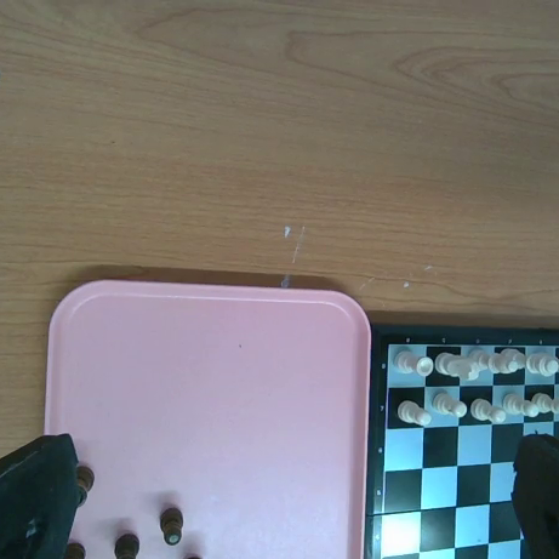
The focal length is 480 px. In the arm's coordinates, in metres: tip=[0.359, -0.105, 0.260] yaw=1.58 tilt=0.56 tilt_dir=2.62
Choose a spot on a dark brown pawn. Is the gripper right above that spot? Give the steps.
Dark brown pawn: at (171, 520)
Spot straight below the gripper: (188, 355)
Error right in the picture ≈ -0.011 m
Error up in the picture ≈ -0.108 m
Picture right, in the arm's axes = (cos(yaw), sin(yaw)) = (cos(1.58), sin(1.58)) = (-0.009, 1.000)
Picture up, in the arm's axes = (-sin(yaw), cos(yaw)) = (-1.000, -0.009)
Move = error right * picture right + error up * picture up = -0.011 * (-0.009, 1.000) + (-0.108) * (-1.000, -0.009) = (0.108, -0.010) m
Target = tip + move = (0.359, -0.105) + (0.108, -0.010) = (0.467, -0.115) m
Length of the move = sqrt(0.108^2 + (-0.010)^2) = 0.108 m
Lined up (within 0.02 m)? 0.108 >= 0.02, so no
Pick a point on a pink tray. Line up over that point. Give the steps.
Pink tray: at (212, 400)
Spot straight below the gripper: (188, 355)
Error right in the picture ≈ 0.017 m
Error up in the picture ≈ -0.032 m
Picture right, in the arm's axes = (cos(yaw), sin(yaw)) = (cos(1.58), sin(1.58)) = (-0.009, 1.000)
Picture up, in the arm's axes = (-sin(yaw), cos(yaw)) = (-1.000, -0.009)
Move = error right * picture right + error up * picture up = 0.017 * (-0.009, 1.000) + (-0.032) * (-1.000, -0.009) = (0.032, 0.017) m
Target = tip + move = (0.359, -0.105) + (0.032, 0.017) = (0.391, -0.088) m
Length of the move = sqrt(0.032^2 + 0.017^2) = 0.036 m
Already lined up (within 0.02 m)? 0.036 >= 0.02, so no
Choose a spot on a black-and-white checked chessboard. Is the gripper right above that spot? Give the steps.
Black-and-white checked chessboard: at (440, 515)
Spot straight below the gripper: (188, 355)
Error right in the picture ≈ 0.193 m
Error up in the picture ≈ -0.129 m
Picture right, in the arm's axes = (cos(yaw), sin(yaw)) = (cos(1.58), sin(1.58)) = (-0.009, 1.000)
Picture up, in the arm's axes = (-sin(yaw), cos(yaw)) = (-1.000, -0.009)
Move = error right * picture right + error up * picture up = 0.193 * (-0.009, 1.000) + (-0.129) * (-1.000, -0.009) = (0.127, 0.194) m
Target = tip + move = (0.359, -0.105) + (0.127, 0.194) = (0.486, 0.089) m
Length of the move = sqrt(0.127^2 + 0.194^2) = 0.232 m
Lined up (within 0.02 m)? 0.232 >= 0.02, so no
